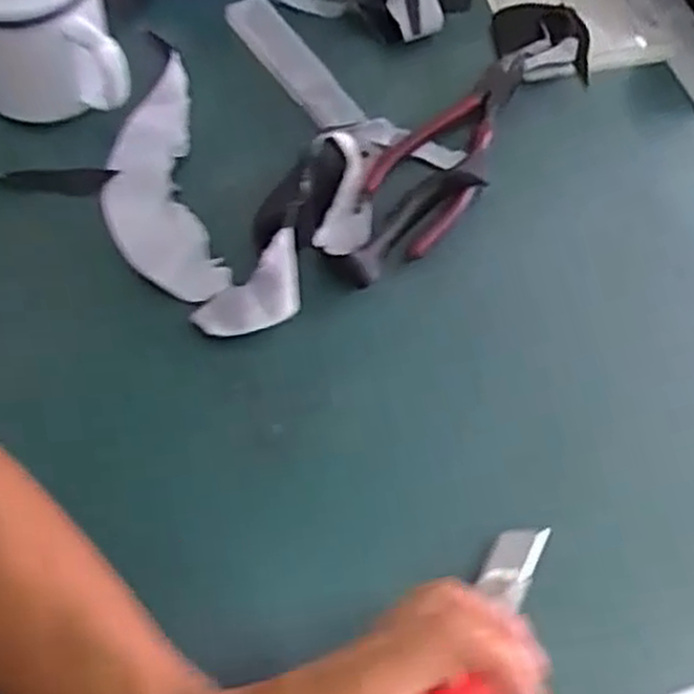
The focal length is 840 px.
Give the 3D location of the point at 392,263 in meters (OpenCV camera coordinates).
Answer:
(0.024, -0.045, 0.455)

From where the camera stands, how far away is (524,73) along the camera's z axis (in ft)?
1.73

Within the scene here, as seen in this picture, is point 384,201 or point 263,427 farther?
point 384,201

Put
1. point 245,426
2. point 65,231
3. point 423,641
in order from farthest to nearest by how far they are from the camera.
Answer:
point 65,231 > point 245,426 > point 423,641

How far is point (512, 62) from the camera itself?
1.725 feet

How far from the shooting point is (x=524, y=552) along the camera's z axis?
0.39 m

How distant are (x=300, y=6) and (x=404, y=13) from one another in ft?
0.22

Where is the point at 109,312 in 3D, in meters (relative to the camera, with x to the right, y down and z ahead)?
(-0.126, -0.018, 0.439)

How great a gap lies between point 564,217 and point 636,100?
0.11 metres

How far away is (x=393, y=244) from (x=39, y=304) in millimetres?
193

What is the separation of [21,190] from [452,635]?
0.33 metres

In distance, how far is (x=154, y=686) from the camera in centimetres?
30.4

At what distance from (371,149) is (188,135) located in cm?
10.7

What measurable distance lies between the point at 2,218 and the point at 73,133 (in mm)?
65

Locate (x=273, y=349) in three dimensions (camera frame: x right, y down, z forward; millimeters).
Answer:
(-38, 1, 427)

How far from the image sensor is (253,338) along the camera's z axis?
429mm

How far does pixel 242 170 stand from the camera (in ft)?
1.54

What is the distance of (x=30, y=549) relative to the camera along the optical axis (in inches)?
12.25

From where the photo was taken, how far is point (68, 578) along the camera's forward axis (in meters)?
0.32

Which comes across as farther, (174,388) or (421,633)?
(174,388)

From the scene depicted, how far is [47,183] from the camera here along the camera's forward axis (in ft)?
1.51

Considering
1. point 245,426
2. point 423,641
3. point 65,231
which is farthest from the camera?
point 65,231

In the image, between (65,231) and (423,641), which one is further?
(65,231)
